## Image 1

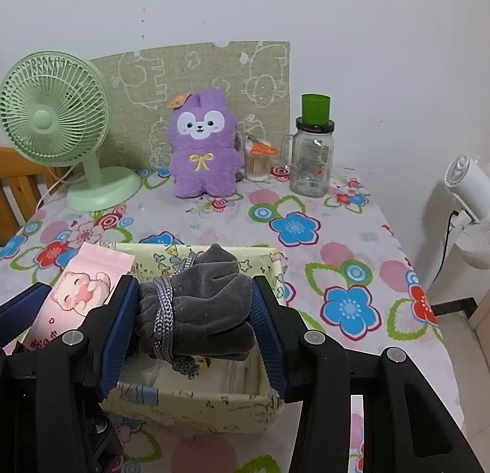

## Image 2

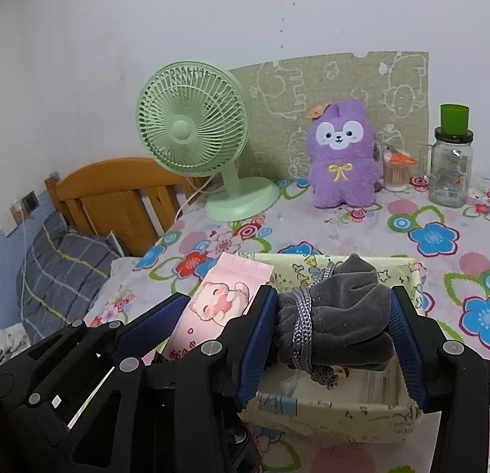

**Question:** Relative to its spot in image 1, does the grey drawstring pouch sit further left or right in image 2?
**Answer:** right

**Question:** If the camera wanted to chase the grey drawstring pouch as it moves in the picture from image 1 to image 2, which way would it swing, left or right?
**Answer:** right

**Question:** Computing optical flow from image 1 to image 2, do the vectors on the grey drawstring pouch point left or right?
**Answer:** right

